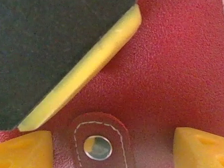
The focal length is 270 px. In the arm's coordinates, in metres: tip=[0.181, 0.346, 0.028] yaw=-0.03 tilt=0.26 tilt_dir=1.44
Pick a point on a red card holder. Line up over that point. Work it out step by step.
Red card holder: pixel (182, 57)
Spot straight below the gripper: (113, 143)
Gap right in the picture ~ 0.023 m
Gap up in the picture ~ 0.031 m
Picture right, in the arm's axes = (cos(yaw), sin(yaw)) = (cos(-0.03), sin(-0.03)) = (1.000, -0.030)
Picture up, in the arm's axes = (-sin(yaw), cos(yaw)) = (0.030, 1.000)
Move = gap right * picture right + gap up * picture up = 0.023 * (1.000, -0.030) + 0.031 * (0.030, 1.000) = (0.024, 0.030) m
Target = tip + move = (0.181, 0.346) + (0.024, 0.030) = (0.205, 0.376) m
Distance to move = sqrt(0.024**2 + 0.030**2) = 0.038 m
Lined up to begin with (within 0.02 m)? 0.038 >= 0.02, so no
